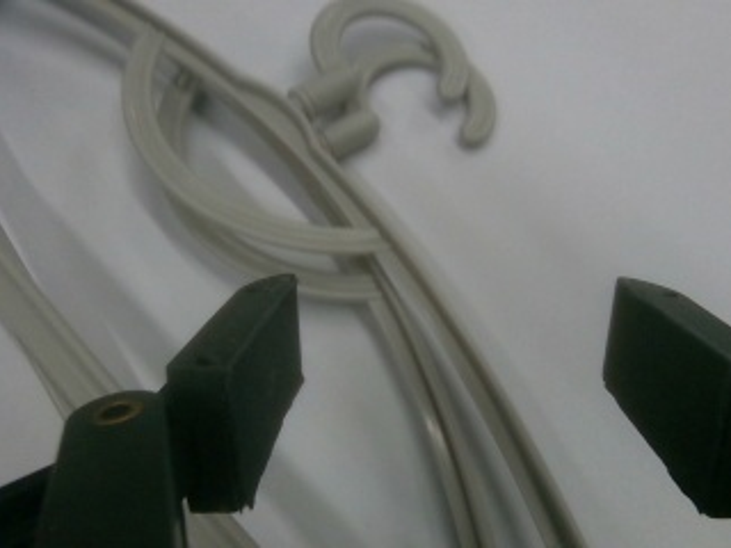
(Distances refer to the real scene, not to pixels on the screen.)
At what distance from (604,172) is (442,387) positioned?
0.113m

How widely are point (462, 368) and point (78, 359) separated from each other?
11.8 centimetres

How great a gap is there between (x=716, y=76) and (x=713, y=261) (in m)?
0.101

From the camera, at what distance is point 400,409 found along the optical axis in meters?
0.153

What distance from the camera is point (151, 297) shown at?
16.8 cm

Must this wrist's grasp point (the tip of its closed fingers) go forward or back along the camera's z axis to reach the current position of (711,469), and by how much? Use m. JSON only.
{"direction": "back", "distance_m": 0.044}

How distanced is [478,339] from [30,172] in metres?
0.168

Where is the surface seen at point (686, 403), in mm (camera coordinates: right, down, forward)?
(50, 20, 72)

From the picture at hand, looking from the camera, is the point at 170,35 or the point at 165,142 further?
the point at 170,35

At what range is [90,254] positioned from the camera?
174mm

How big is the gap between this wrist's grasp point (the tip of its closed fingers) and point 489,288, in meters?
0.065

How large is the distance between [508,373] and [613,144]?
0.362 ft

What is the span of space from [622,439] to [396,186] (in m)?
0.116

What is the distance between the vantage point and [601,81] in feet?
0.697

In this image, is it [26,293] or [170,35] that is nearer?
[26,293]

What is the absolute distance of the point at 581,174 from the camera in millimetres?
191

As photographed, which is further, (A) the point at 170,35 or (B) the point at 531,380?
(A) the point at 170,35

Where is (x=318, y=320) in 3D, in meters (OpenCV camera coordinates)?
(-0.015, 0.015, 0.165)

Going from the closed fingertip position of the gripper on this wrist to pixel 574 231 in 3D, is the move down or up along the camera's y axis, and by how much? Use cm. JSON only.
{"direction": "up", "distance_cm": 2.3}

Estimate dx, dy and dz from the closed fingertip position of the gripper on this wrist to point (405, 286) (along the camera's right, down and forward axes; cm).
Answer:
(-0.5, -0.2, 5.1)

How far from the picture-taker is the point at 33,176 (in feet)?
0.609

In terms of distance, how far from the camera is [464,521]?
136 mm

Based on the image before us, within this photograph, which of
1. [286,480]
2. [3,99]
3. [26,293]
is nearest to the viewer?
[286,480]

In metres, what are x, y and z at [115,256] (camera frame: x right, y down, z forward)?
(-0.083, -0.006, 0.174)

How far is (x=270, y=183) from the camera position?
0.186 metres

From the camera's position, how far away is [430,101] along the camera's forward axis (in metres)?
0.205

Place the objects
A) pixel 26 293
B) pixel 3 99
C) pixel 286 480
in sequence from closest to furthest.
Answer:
pixel 286 480 < pixel 26 293 < pixel 3 99
